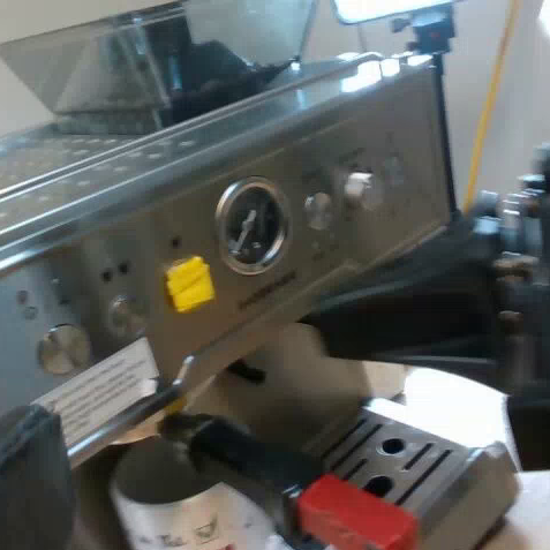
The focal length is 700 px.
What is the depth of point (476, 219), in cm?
26.8
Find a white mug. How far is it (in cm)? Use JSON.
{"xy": [172, 512], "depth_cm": 36.7}
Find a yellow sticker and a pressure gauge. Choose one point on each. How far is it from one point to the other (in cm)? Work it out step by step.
Yellow sticker: pixel (188, 284), depth ≈ 30.0 cm
Pressure gauge: pixel (251, 225), depth ≈ 32.4 cm
Difference across the image ≈ 3.8 cm
Depth difference = 32.4 - 30.0 = 2.4 cm
Straight-line distance = √(difference across the image² + depth difference²) = √(3.8² + 2.4²) = 4.5 cm
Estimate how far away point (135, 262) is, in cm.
28.3
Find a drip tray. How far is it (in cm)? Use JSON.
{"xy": [421, 456], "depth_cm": 50.0}
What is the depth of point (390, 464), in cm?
50.0
